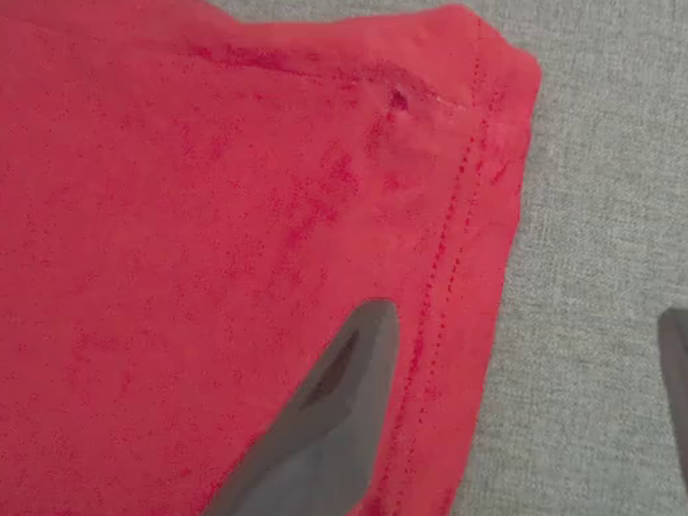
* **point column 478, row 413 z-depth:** 15.3cm
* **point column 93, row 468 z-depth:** 16.2cm
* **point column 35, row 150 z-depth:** 18.9cm
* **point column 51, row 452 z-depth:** 16.4cm
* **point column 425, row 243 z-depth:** 15.9cm
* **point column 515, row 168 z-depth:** 16.2cm
